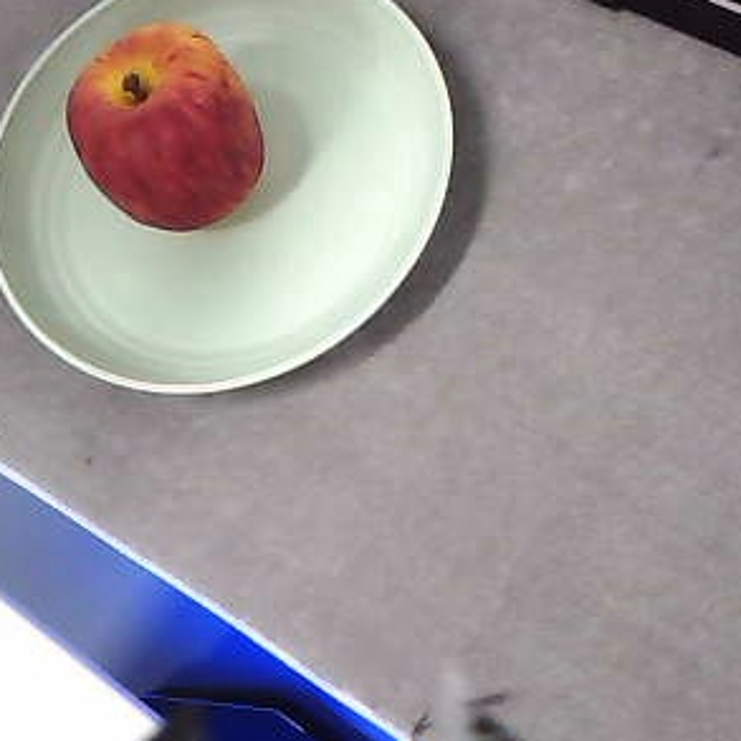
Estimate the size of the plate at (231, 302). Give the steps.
Actual size: about 20.0 cm
Edges: (46, 344), (389, 1)
Apparent size = sqrt((389 - 46)^2 + (344 - 1)^2) = 485 px
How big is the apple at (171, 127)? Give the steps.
Actual size: about 6.8 cm
Edges: (97, 181), (241, 78)
Apparent size = sqrt((241 - 97)^2 + (181 - 78)^2) = 177 px
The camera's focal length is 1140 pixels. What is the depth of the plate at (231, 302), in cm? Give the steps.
Distance from the camera = focal length * actual size / apparent size = 1140 * 20.0 / 485 = 47.0 cm
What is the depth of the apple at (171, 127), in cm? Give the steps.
Distance from the camera = focal length * actual size / apparent size = 1140 * 6.8 / 177 = 43.8 cm
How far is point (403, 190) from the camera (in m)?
0.464
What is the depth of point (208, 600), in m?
0.444
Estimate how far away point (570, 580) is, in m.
0.418
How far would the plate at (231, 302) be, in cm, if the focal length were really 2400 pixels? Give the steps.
Distance from the camera = focal length * actual size / apparent size = 2400 * 20.0 / 485 = 99.0 cm
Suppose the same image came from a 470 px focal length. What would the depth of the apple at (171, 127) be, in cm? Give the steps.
Distance from the camera = focal length * actual size / apparent size = 470 * 6.8 / 177 = 18.1 cm
